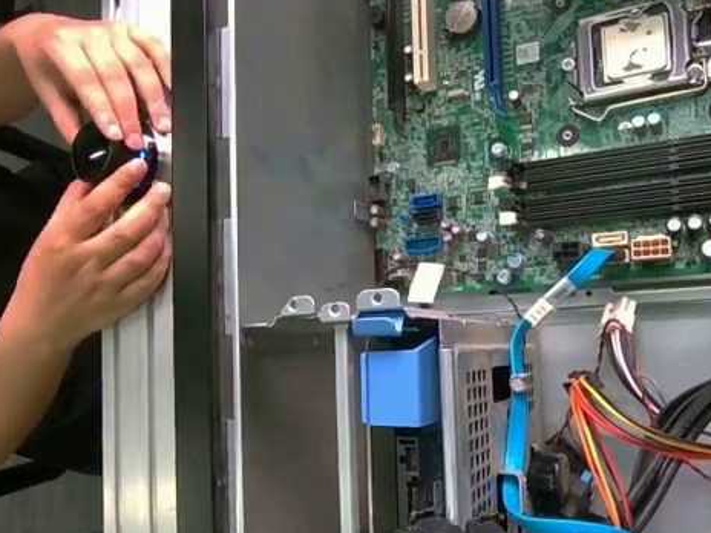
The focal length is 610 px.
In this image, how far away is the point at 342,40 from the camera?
37.8 cm

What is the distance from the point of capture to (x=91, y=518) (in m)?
1.659

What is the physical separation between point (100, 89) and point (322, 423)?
31.4 centimetres

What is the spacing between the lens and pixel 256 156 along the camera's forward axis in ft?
0.980

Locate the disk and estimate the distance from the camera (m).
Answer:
(412, 470), 0.207 m

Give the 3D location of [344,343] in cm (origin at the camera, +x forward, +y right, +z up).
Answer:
(22.6, -0.4, -2.9)

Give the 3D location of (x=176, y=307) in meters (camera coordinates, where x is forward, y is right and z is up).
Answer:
(0.243, -0.069, -0.016)

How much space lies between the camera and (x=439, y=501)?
20.9cm

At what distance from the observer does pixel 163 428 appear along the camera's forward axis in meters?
0.484

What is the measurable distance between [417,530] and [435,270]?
0.169 metres

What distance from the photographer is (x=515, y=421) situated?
0.266 m

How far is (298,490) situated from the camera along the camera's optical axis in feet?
0.953

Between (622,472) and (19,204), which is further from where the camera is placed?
(19,204)

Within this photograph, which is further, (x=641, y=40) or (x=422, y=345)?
(x=641, y=40)

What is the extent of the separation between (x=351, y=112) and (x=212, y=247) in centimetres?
17.2

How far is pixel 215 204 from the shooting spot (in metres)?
0.243

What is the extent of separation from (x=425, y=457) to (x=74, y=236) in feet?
1.169

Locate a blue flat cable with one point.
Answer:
(520,398)

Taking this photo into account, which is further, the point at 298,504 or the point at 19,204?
the point at 19,204
